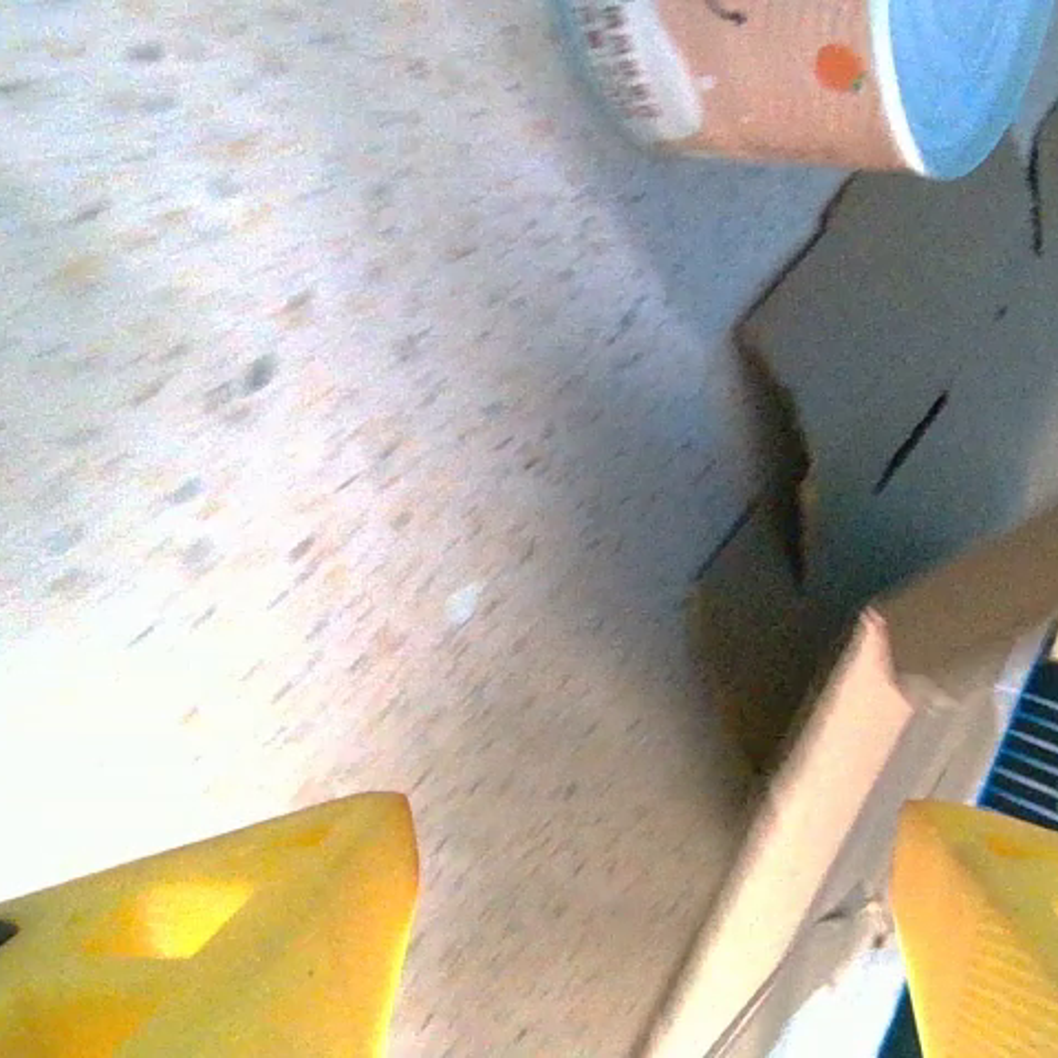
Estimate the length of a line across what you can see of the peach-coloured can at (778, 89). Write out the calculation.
Physical size ≈ 7.9 cm
Opposite edges: (600, 89), (1023, 89)
Apparent size = 1023 - 600 = 423 px
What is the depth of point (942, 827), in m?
0.080
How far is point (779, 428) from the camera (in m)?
0.255
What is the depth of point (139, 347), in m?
0.111
